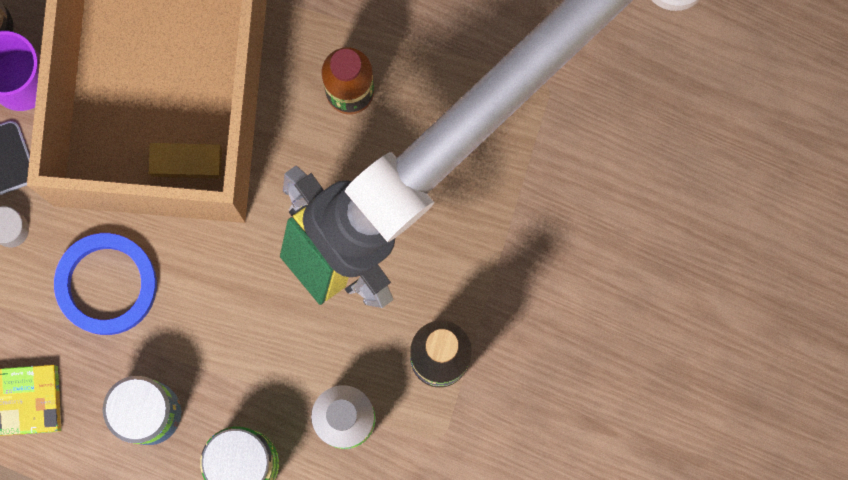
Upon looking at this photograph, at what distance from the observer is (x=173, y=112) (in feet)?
8.060

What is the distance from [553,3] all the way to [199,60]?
0.376 m

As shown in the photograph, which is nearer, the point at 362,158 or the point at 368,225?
the point at 368,225

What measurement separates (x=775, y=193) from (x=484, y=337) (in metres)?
0.339

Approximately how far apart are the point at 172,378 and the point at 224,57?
339mm

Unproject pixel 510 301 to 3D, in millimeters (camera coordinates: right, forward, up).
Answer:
(90, 2441, -64)

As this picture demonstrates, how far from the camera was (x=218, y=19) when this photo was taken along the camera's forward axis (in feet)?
8.094

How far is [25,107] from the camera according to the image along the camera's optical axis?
8.015 ft

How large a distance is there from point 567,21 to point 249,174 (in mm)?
553

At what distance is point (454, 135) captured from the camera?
200.1 centimetres

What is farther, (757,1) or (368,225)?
(757,1)

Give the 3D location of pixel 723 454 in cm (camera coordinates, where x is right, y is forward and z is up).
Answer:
(30.8, 242.5, -22.1)

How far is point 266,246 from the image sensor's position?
2446 mm

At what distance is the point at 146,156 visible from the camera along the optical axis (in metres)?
2.452

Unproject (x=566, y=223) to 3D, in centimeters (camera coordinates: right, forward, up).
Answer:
(14.8, 245.0, 1.7)

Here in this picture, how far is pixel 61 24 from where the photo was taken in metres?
2.338

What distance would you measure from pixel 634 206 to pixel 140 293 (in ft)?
1.702

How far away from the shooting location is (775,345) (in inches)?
95.95

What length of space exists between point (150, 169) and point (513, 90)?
555mm

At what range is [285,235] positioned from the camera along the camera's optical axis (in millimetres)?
2265
